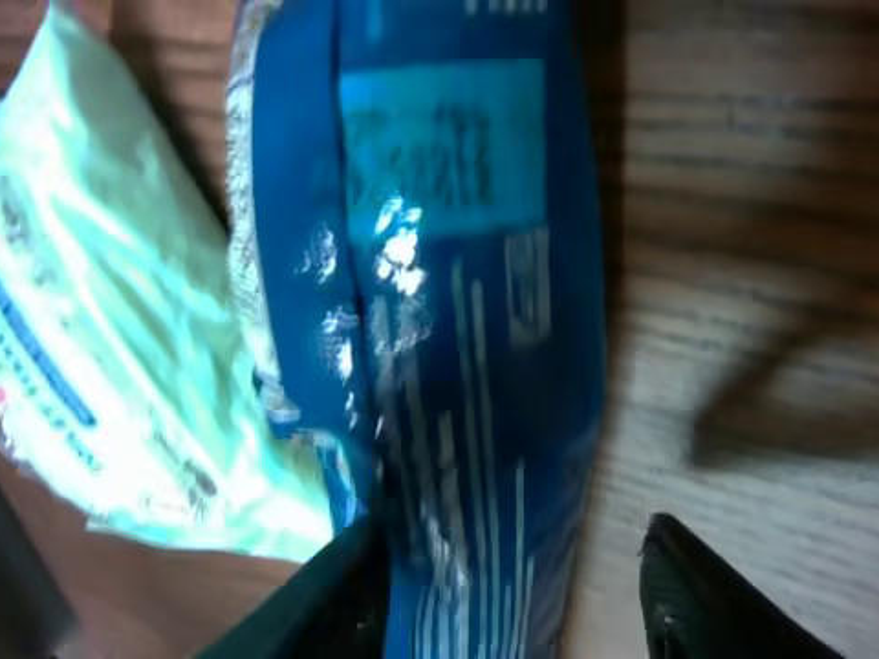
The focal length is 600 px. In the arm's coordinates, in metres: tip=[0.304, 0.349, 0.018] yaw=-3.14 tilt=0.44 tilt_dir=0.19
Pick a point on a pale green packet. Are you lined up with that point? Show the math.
Pale green packet: at (81, 277)
Where the gripper would land: (511, 545)
Gap right in the image ≈ -0.090 m
Gap up in the image ≈ 0.029 m
Image right, in the arm's axes = (cos(yaw), sin(yaw)) = (cos(-3.14), sin(-3.14)) = (-1.000, -0.002)
Image up, in the arm's axes = (-sin(yaw), cos(yaw)) = (0.002, -1.000)
Move = gap right · image right + gap up · image up = -0.090 · (-1.000, -0.002) + 0.029 · (0.002, -1.000) = (0.090, -0.029) m
Goal = tip + move = (0.304, 0.349) + (0.090, -0.029) = (0.394, 0.320) m
Length of the move = √(0.090² + (-0.029)²) = 0.095 m
Lined up (within 0.02 m)? 0.095 ≥ 0.02, so no
